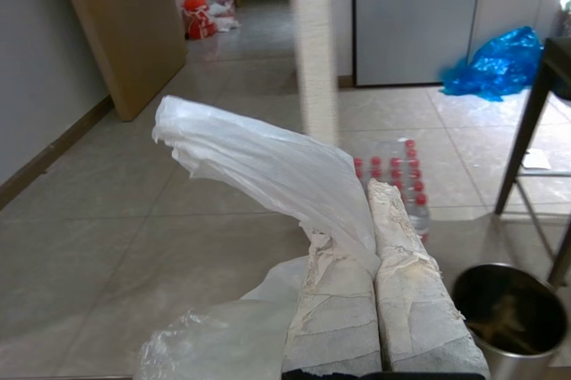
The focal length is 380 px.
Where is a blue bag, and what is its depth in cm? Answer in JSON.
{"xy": [494, 65], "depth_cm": 209.4}
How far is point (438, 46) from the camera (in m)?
2.114
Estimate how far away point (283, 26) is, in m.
3.601
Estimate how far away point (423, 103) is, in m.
2.067
